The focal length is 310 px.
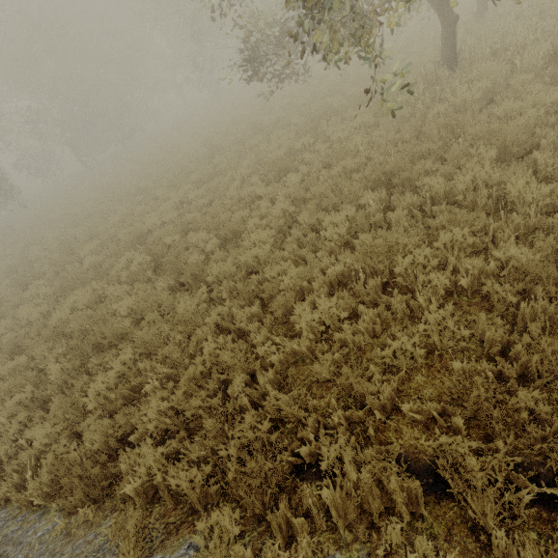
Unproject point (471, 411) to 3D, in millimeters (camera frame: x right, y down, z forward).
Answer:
(1866, 1283, 2940)

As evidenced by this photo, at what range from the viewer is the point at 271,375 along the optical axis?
13.4 ft

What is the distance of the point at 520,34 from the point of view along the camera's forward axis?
8.92 meters

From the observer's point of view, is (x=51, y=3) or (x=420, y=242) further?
(x=51, y=3)

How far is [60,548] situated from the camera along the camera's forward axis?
3.39 meters

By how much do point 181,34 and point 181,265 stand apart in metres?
27.8

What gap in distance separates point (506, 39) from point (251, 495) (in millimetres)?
12626

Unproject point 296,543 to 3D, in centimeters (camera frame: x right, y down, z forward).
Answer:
(16, 237, 275)

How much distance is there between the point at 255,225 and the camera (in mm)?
7576

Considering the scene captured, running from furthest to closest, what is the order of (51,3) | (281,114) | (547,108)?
(51,3) > (281,114) > (547,108)

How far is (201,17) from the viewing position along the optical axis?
65.8 ft

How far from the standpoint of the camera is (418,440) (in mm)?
3106

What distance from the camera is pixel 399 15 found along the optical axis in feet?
15.4

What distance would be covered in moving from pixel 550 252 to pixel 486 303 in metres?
0.98

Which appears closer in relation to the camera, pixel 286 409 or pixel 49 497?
pixel 286 409

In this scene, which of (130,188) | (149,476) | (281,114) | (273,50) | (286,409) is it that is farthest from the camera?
(130,188)

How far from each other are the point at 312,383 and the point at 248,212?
5038mm

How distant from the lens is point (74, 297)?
830cm

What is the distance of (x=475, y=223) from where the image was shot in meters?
4.38

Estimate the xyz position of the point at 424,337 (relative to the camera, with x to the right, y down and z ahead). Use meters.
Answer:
(1.71, 0.69, 3.60)

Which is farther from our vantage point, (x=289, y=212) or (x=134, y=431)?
(x=289, y=212)

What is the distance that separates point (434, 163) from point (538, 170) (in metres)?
1.86
